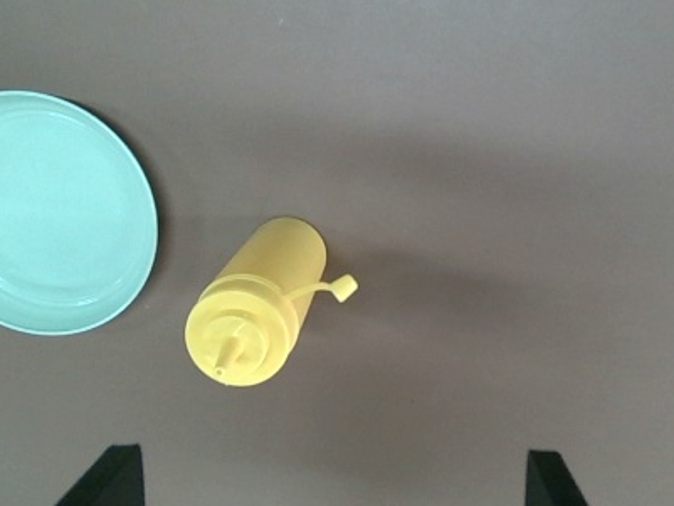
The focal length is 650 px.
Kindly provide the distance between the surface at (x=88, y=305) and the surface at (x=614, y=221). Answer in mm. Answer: The distance is about 436 mm.
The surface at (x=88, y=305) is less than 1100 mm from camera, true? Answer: yep
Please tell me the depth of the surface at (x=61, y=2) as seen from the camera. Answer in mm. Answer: About 497 mm from the camera.
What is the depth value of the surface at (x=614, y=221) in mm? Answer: That's 498 mm.
